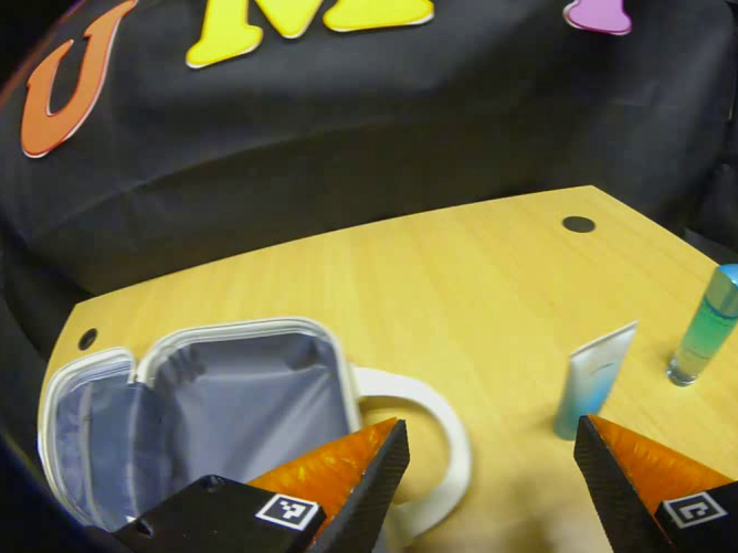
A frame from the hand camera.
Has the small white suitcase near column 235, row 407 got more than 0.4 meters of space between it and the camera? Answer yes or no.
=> no
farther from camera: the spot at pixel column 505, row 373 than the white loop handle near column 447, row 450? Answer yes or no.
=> yes
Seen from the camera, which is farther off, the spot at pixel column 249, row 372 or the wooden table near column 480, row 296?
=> the wooden table near column 480, row 296
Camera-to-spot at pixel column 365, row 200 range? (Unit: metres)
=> about 0.518 meters
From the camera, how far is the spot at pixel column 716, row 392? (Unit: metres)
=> about 0.179 meters
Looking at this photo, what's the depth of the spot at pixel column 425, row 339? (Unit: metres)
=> about 0.334 meters
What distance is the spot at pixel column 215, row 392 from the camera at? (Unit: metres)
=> about 0.305 meters
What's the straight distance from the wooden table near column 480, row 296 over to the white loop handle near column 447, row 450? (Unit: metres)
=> about 0.203 meters
